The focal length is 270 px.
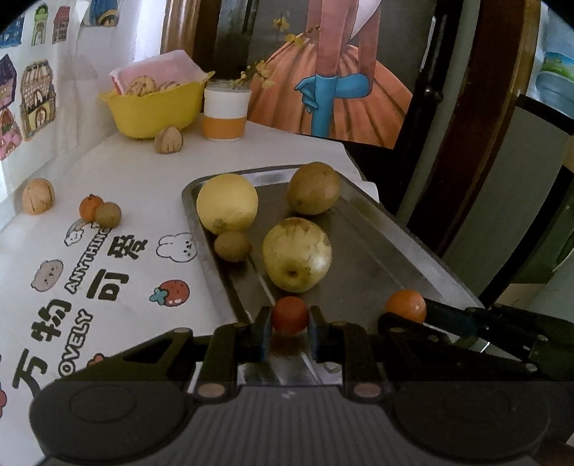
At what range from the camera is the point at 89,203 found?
21.0 centimetres

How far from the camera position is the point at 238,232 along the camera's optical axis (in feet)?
0.701

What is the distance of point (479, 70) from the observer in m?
0.559

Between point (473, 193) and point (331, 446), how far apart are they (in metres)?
0.867

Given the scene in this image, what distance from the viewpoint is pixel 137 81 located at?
0.301m

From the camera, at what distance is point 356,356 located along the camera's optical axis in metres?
0.078

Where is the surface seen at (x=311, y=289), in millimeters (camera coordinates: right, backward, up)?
(18, -207, -32)

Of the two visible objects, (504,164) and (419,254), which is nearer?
(419,254)

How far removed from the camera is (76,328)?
0.138 meters

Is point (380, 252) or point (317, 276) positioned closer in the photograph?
point (317, 276)

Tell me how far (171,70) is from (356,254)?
1.478 feet

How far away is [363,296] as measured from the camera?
0.208 meters

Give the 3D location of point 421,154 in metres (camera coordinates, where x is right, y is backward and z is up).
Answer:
(0.545, -0.948, 0.390)

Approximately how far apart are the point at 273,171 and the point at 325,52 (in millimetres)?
605

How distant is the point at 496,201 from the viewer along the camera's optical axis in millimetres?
569

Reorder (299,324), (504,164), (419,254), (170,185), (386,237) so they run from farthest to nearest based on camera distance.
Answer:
1. (504,164)
2. (170,185)
3. (386,237)
4. (419,254)
5. (299,324)

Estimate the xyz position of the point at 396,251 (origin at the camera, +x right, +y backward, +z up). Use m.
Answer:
(0.109, -0.255, -0.002)

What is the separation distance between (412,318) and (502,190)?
2.185ft

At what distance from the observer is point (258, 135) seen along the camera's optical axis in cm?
48.0

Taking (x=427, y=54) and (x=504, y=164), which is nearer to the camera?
(x=504, y=164)

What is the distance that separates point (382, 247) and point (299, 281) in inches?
4.77

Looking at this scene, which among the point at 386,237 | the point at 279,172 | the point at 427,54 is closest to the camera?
the point at 386,237

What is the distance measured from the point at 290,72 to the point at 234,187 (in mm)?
660
